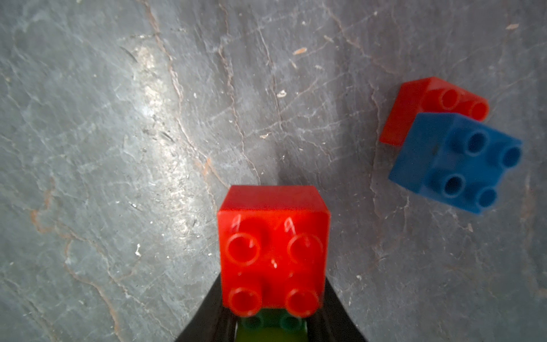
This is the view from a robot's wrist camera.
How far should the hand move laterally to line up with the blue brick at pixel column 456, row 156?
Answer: Right by 2.9 inches
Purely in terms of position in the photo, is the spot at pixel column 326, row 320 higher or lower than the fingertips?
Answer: Lower
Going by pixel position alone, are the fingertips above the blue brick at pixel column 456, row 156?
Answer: No
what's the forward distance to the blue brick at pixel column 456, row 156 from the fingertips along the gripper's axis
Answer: 0.3 inches
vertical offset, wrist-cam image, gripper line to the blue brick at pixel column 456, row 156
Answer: Up by 2.3 inches
